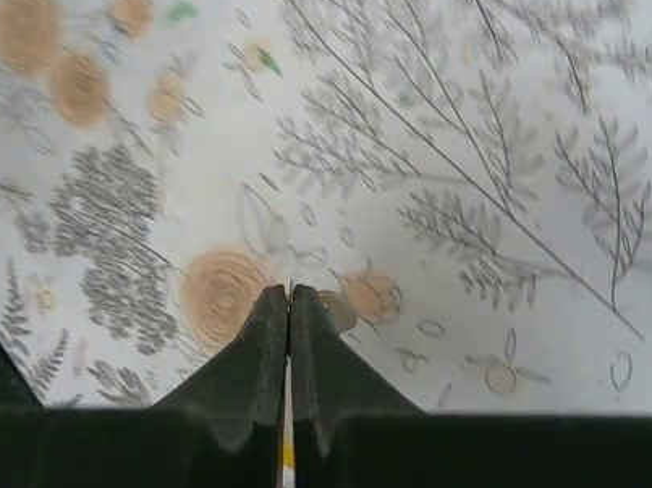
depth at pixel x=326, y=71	208 millimetres
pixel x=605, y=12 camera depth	174 millimetres
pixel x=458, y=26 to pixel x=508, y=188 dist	51 millimetres
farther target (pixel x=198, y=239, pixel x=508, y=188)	pixel x=198, y=239
